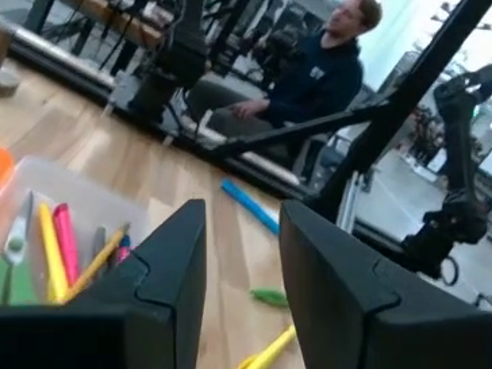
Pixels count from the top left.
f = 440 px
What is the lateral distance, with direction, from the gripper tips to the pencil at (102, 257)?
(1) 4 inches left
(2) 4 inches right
(1) 4 inches left
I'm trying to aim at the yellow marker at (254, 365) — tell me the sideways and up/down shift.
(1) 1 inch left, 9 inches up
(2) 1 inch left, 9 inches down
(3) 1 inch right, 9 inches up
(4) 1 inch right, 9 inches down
(4) 1 inch right, 9 inches down
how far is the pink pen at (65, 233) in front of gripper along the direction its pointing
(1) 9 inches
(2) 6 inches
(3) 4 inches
(1) 9 inches
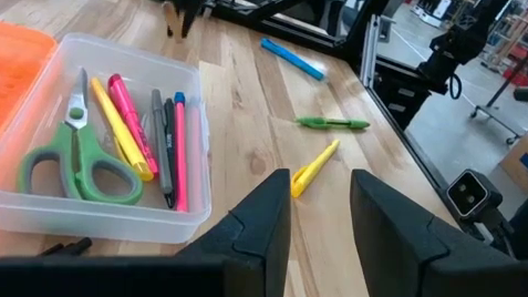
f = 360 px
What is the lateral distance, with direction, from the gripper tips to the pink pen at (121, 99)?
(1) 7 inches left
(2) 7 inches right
(1) 7 inches left
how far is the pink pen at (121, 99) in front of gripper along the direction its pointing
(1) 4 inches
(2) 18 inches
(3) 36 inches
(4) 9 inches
(4) 9 inches
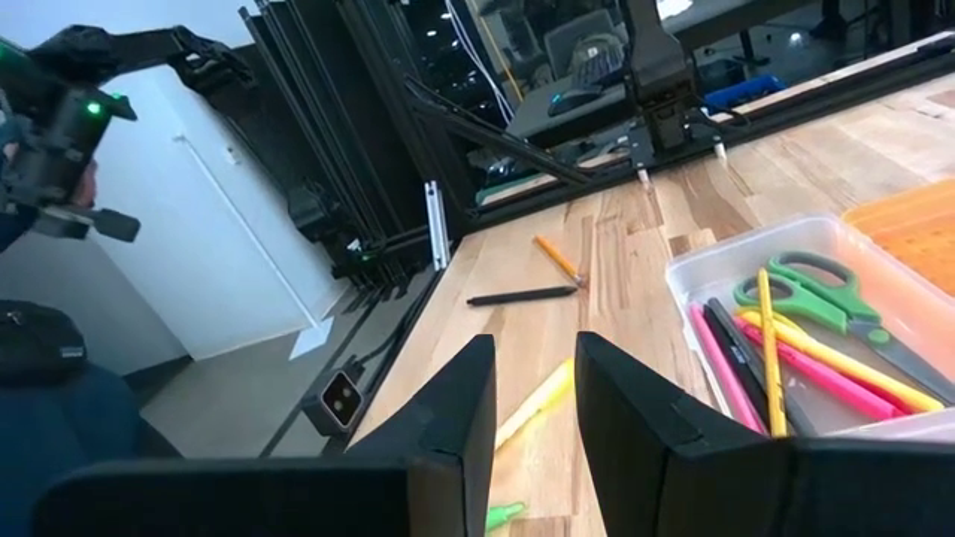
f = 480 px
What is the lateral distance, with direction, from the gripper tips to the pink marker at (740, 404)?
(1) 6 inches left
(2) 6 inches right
(2) 6 inches right
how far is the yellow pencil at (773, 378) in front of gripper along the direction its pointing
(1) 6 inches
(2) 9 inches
(1) 6 inches
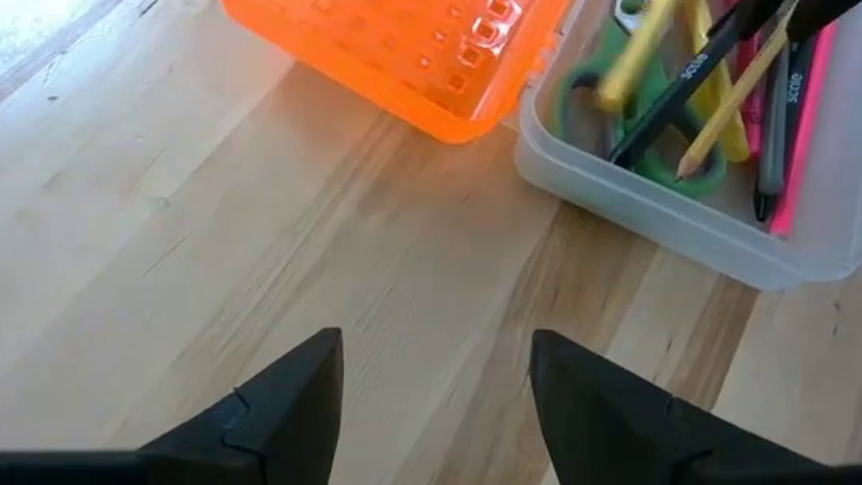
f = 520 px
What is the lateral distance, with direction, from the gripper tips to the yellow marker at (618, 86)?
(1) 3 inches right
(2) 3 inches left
(1) 3 inches right
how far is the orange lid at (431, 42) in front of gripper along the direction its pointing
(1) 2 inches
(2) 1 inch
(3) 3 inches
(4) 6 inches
(4) 6 inches
